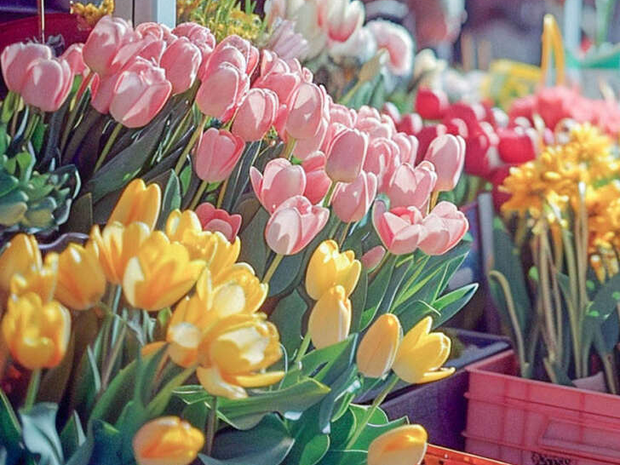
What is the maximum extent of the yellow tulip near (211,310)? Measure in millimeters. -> 83
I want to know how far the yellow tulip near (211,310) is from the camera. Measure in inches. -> 50.8
